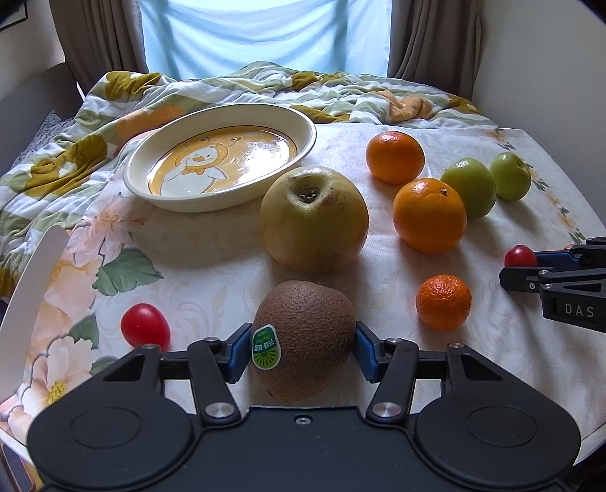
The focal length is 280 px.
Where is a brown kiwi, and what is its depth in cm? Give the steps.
Pixel: (312, 318)
Edge pixels: (302, 398), (305, 281)
Size in the image = √((305 - 302)² + (398 - 281)²) = 117 px
Physical size ≈ 5.4 cm
Distance = focal length · physical size / size in the image = 280 · 5.4 / 117 = 12.9 cm
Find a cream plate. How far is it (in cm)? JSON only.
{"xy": [217, 158], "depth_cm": 26.9}
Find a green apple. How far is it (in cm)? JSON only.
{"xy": [468, 176], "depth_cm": 19.3}
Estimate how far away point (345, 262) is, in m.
0.17
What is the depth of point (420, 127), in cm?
72.6
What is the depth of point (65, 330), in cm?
15.6
